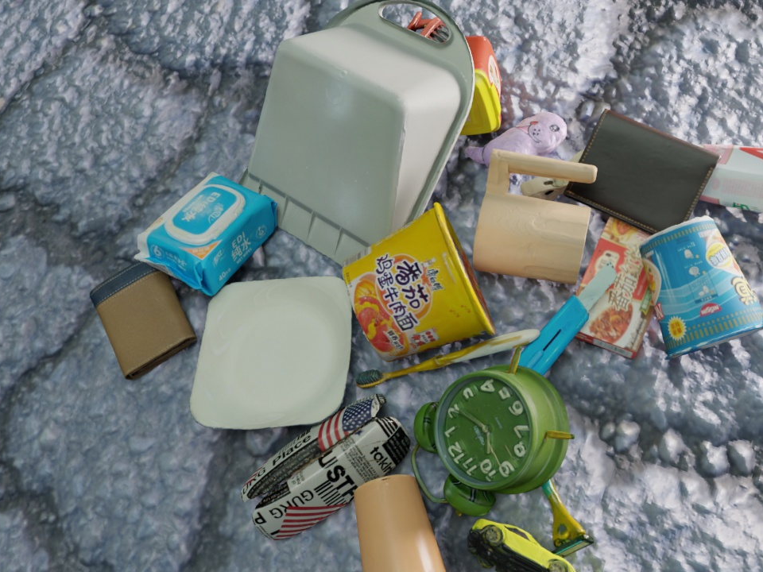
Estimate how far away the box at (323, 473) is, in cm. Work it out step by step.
Edge pixels: (260, 532), (404, 428)
True size ≈ 16.8 cm
Size in the image = sqrt((404 - 260)^2 + (532 - 428)^2) = 178 px
Focal length ≈ 730 px
Depth = focal length * true size / size in the image = 730 * 16.8 / 178 = 68.9 cm
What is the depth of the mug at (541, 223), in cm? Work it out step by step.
Edge pixels: (543, 156), (524, 277)
True size ≈ 12.1 cm
Size in the image = sqrt((543 - 524)^2 + (277 - 156)^2) = 122 px
Depth = focal length * true size / size in the image = 730 * 12.1 / 122 = 72.4 cm
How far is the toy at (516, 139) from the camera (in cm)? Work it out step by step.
Edge pixels: (476, 162), (563, 119)
True size ≈ 10.7 cm
Size in the image = sqrt((563 - 476)^2 + (162 - 119)^2) = 97 px
Depth = focal length * true size / size in the image = 730 * 10.7 / 97 = 80.5 cm
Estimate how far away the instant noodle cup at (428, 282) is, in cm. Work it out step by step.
Edge pixels: (433, 205), (493, 334)
True size ≈ 13.8 cm
Size in the image = sqrt((493 - 433)^2 + (334 - 205)^2) = 142 px
Depth = focal length * true size / size in the image = 730 * 13.8 / 142 = 70.9 cm
